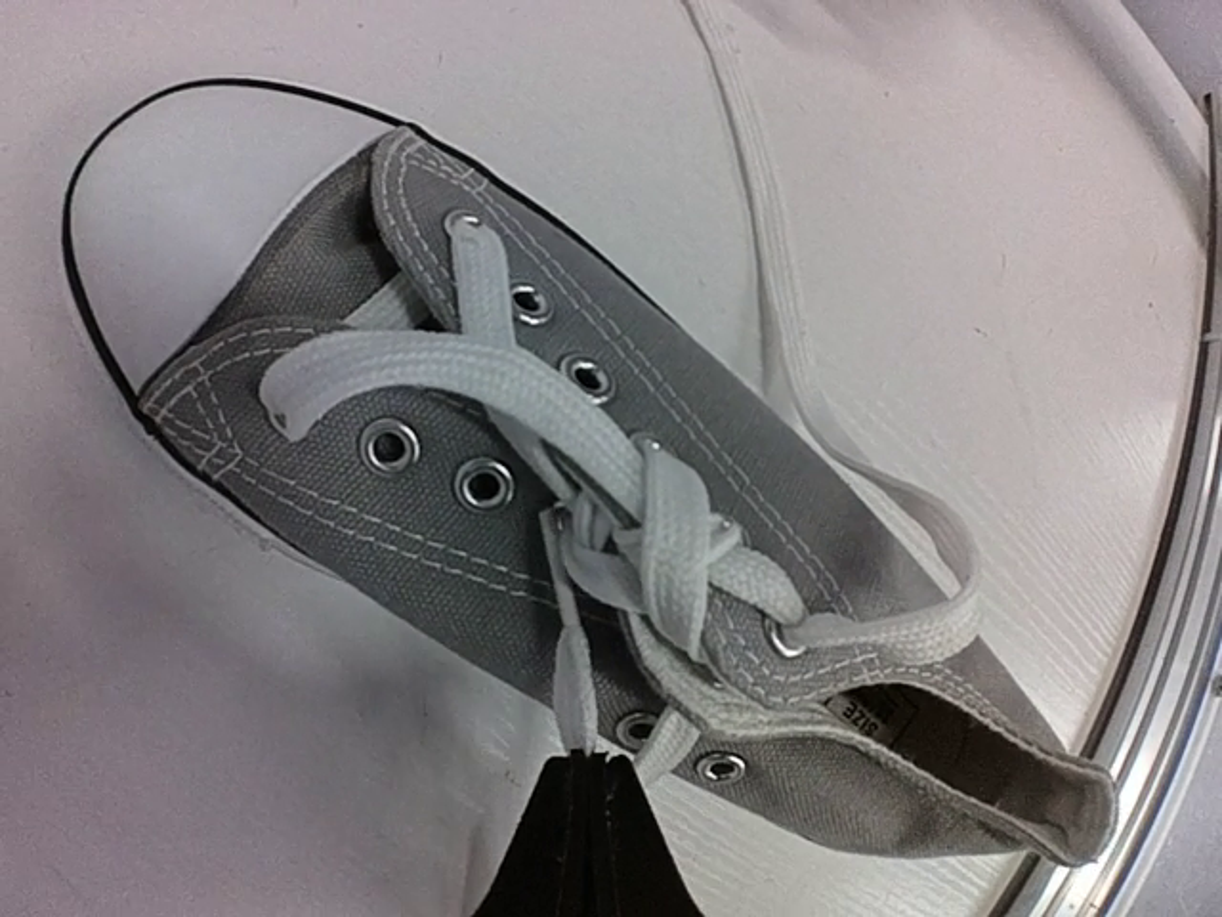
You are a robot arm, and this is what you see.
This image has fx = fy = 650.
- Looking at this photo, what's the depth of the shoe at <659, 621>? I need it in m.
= 0.082
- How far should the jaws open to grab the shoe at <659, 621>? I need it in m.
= 0.067
